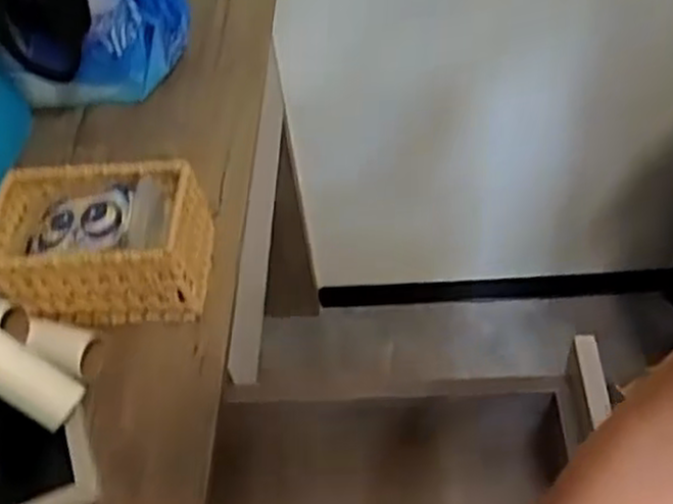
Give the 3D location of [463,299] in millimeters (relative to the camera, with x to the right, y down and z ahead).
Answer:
(252, 94, 1544)

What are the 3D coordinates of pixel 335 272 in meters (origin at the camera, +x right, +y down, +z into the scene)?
(-0.002, 0.040, 1.492)

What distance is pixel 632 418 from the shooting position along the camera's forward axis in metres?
0.417

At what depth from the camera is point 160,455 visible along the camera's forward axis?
2.129 ft

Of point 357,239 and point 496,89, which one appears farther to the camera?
point 357,239

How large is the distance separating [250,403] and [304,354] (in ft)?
2.617

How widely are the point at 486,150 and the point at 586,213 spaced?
9.67 inches

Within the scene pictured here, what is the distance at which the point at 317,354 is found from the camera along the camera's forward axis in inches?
60.41

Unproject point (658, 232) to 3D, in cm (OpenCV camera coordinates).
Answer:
(58.5, -3.6, 140.7)

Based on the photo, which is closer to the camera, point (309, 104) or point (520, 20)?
point (520, 20)

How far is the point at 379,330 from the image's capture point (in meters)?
1.558

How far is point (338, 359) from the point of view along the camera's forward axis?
1.546 metres

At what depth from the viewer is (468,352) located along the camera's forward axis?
154.7 centimetres

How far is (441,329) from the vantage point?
1.559 metres

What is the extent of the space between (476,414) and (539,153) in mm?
655

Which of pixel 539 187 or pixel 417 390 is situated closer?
pixel 417 390

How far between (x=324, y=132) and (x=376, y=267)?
0.323 m

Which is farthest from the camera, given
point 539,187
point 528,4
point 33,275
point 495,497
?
point 539,187

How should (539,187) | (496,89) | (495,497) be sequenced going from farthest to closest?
(539,187)
(496,89)
(495,497)

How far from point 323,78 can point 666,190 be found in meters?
0.634

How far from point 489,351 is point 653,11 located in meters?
0.722

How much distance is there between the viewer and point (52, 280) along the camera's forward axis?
0.676 meters

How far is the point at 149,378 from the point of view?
676 mm
